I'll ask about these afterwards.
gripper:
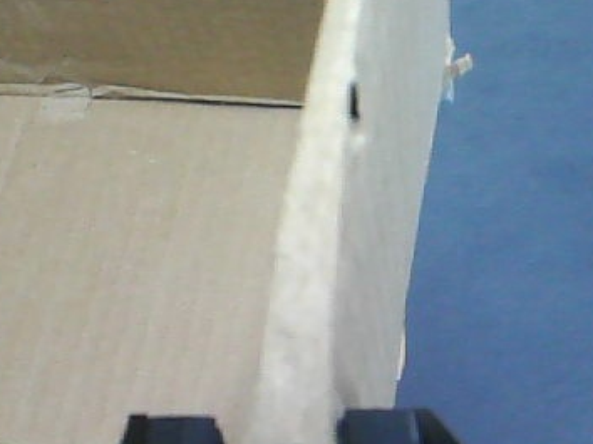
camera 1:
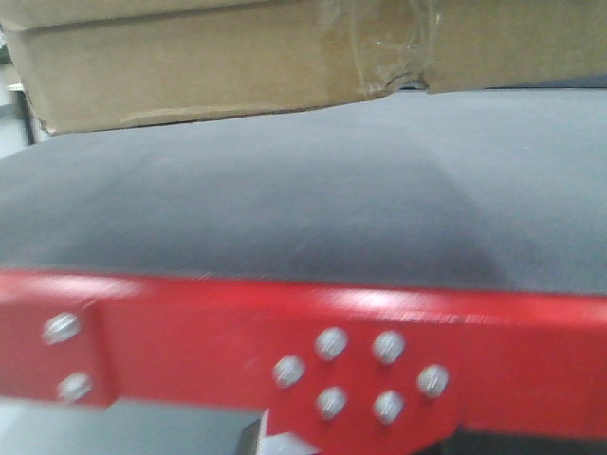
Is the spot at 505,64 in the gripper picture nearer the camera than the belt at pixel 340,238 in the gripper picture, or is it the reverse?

belt at pixel 340,238 in the gripper picture

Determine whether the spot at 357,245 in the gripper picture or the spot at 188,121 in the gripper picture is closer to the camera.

spot at 357,245 in the gripper picture

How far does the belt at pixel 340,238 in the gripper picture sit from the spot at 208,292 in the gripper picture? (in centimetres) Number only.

20.6

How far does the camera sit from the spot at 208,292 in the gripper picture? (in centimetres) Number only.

30.7

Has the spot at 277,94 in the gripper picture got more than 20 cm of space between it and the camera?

Yep.

